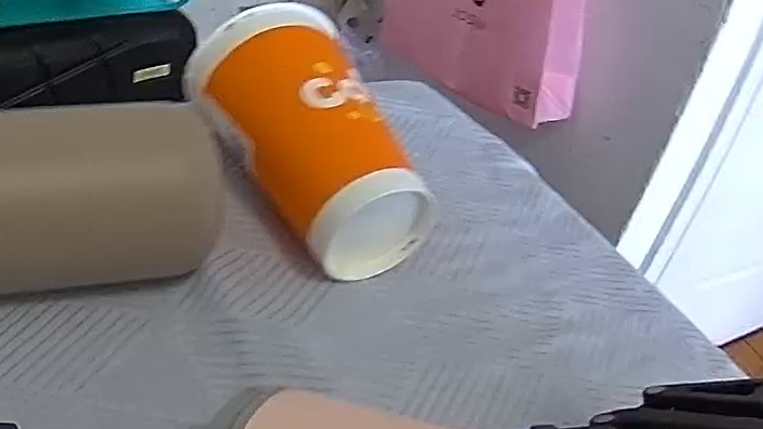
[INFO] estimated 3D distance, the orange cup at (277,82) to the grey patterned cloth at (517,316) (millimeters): 162
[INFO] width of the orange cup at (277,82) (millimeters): 67
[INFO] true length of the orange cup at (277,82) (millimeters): 148
